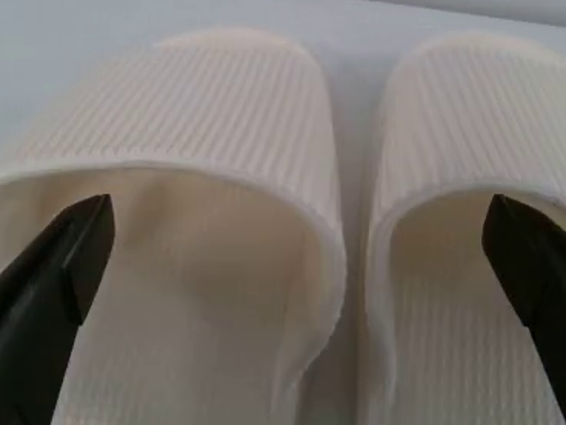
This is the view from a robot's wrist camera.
how far past the surface at (x=408, y=378) is the surface at (x=279, y=244), depth-wise
[A] 33 mm
[B] 115 mm
[C] 61 mm
[D] 216 mm
Answer: [A]
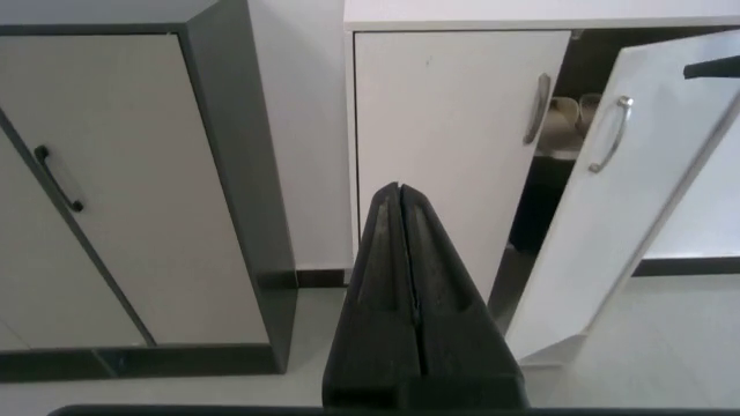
how far past the surface at (x=501, y=64) is the floor near (x=648, y=346), depth-wise
[A] 728 mm
[B] 498 mm
[C] 1066 mm
[D] 1560 mm
Answer: [B]
